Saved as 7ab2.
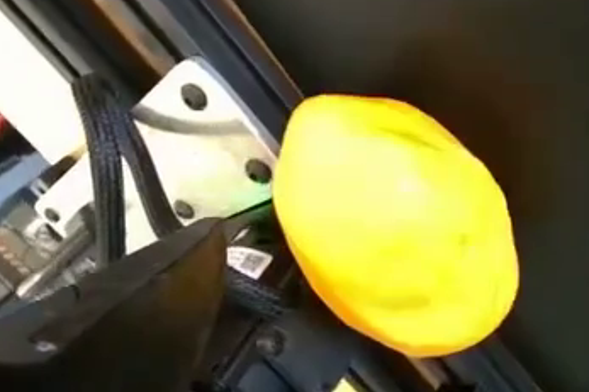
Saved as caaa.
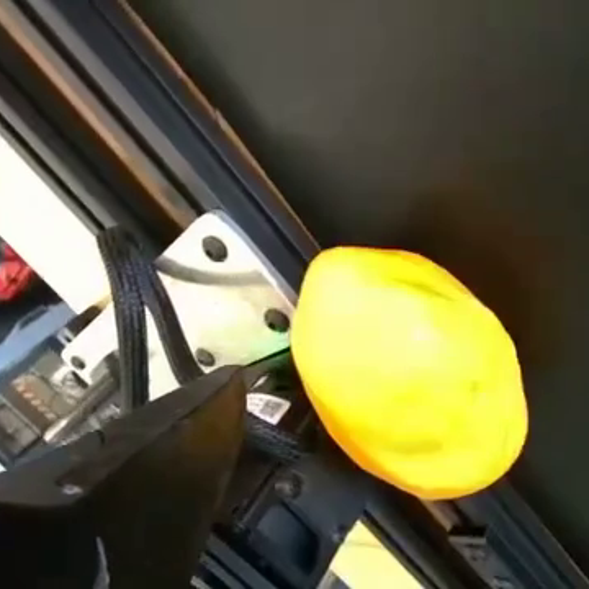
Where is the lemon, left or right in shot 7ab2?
right
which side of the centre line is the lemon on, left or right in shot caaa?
right
